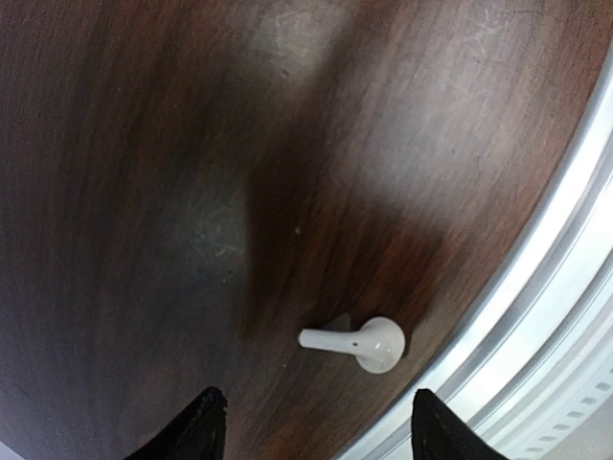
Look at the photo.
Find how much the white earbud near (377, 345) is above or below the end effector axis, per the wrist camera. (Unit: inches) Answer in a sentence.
Relative to where the jaws point in the wrist view, the white earbud near (377, 345) is 0.7 in up.
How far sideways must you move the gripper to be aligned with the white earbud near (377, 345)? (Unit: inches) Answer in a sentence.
The lateral move that lines the hand up with the white earbud near (377, 345) is 0.7 in right.
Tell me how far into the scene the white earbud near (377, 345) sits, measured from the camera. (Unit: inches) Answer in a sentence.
The camera depth at the white earbud near (377, 345) is 3.8 in.
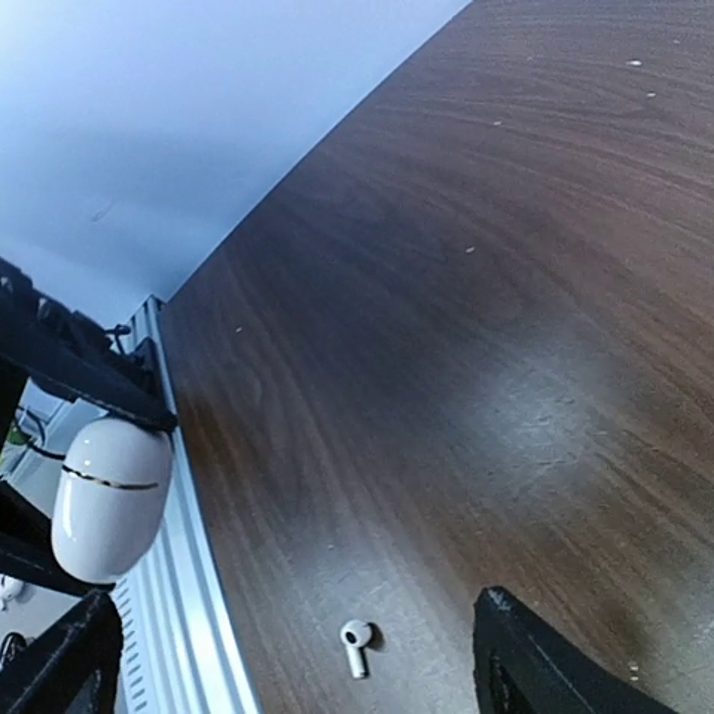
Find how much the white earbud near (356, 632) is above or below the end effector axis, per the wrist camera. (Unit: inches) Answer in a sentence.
Relative to where the jaws point in the wrist view, the white earbud near (356, 632) is 5.6 in down.
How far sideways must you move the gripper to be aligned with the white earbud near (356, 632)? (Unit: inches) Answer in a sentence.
The lateral move that lines the hand up with the white earbud near (356, 632) is 1.3 in right.
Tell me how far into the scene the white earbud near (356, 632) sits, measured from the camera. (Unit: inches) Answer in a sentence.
The camera depth at the white earbud near (356, 632) is 9.3 in.
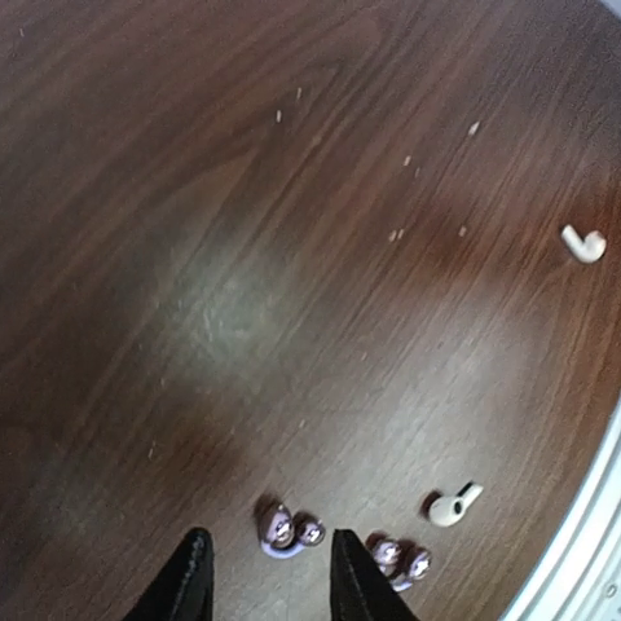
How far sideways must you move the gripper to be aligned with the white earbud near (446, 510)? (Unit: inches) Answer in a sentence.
The lateral move that lines the hand up with the white earbud near (446, 510) is 3.2 in right.
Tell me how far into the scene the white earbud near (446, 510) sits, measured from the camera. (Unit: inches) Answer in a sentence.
The camera depth at the white earbud near (446, 510) is 7.1 in.
